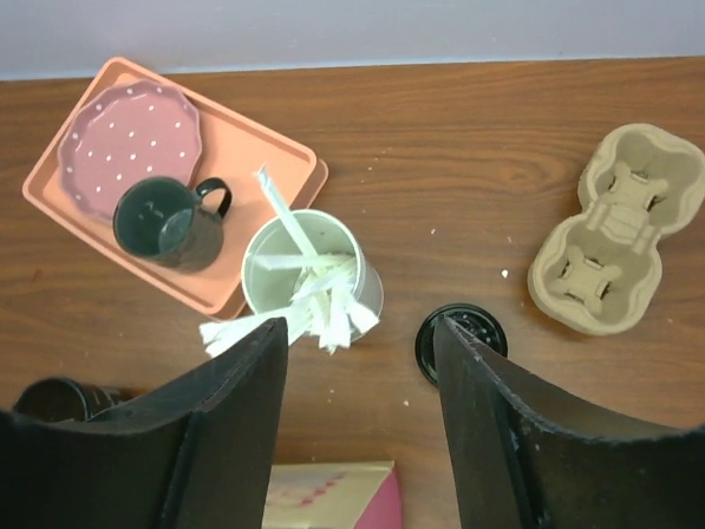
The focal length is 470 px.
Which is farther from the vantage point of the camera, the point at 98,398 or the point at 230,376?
the point at 98,398

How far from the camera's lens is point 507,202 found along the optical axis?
0.53 metres

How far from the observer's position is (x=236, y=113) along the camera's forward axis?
22.62 inches

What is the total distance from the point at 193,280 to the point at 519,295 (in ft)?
1.23

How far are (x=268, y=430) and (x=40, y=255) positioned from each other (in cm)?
64.1

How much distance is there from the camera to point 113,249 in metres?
0.58

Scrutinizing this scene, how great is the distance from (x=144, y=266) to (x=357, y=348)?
0.28 meters

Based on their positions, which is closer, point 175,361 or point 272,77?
point 175,361

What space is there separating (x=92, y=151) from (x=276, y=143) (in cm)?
24.9

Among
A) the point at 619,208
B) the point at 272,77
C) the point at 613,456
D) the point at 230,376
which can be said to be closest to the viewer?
the point at 613,456

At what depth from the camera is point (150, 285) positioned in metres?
0.58

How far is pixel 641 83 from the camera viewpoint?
53.6cm

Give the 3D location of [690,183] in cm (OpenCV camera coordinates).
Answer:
(33.1, -7.9, 44.3)

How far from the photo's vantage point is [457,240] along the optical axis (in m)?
0.53

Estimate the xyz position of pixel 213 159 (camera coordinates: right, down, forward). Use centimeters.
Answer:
(-17.5, -13.2, 59.0)

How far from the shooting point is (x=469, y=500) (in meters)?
0.10

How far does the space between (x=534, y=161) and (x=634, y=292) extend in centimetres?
19.0

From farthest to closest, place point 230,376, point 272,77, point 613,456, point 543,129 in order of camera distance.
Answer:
point 272,77 → point 543,129 → point 230,376 → point 613,456

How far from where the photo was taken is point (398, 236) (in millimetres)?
543

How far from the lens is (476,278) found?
0.52 meters

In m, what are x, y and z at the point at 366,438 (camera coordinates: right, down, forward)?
(0.015, 0.187, 0.497)

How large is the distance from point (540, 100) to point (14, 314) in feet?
2.35

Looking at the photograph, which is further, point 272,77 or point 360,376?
point 272,77
